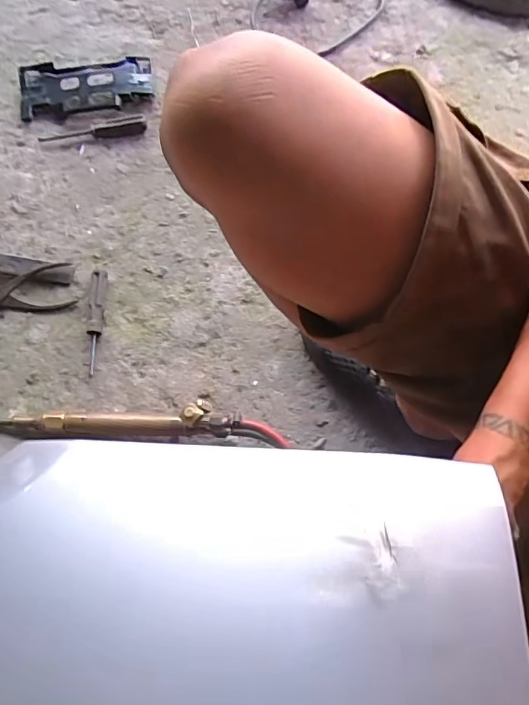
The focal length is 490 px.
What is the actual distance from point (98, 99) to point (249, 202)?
2.067ft

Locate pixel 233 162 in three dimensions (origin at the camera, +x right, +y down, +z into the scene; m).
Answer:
(-0.017, -0.101, 0.259)

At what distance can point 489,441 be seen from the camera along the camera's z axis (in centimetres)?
25.3

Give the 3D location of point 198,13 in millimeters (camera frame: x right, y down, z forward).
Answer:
(-113, -579, 833)

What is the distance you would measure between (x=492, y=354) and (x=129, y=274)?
20.18 inches

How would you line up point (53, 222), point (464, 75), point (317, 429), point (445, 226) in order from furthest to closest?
point (464, 75)
point (53, 222)
point (317, 429)
point (445, 226)

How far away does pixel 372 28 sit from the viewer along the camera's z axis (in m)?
0.821

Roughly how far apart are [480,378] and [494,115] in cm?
63.6

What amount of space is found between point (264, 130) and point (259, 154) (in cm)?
1.1

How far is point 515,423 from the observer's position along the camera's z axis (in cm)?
25.3

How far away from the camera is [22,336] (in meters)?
0.660

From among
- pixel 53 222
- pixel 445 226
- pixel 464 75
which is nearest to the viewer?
pixel 445 226

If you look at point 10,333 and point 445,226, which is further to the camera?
point 10,333

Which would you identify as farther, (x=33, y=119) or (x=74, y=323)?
(x=33, y=119)

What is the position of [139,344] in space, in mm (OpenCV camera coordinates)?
(-166, -11, 651)

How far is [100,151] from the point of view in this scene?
751 mm

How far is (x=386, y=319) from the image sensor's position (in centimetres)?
30.0

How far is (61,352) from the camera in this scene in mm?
653

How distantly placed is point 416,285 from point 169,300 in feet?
1.462

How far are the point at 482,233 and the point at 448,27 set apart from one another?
0.756m

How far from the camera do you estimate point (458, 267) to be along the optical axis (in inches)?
11.22

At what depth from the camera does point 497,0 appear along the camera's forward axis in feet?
2.728
